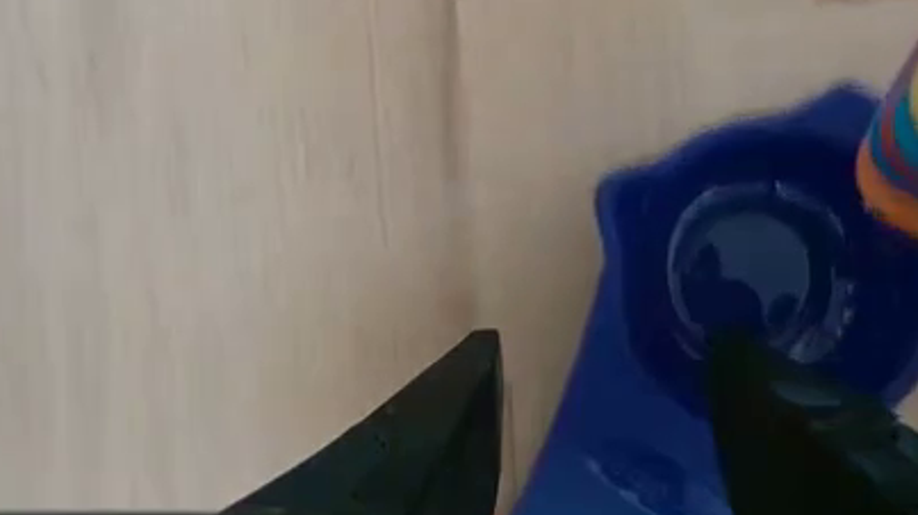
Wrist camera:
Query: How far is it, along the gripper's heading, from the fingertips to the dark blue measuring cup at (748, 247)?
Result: 0.023 metres
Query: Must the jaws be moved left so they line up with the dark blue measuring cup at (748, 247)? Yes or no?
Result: no
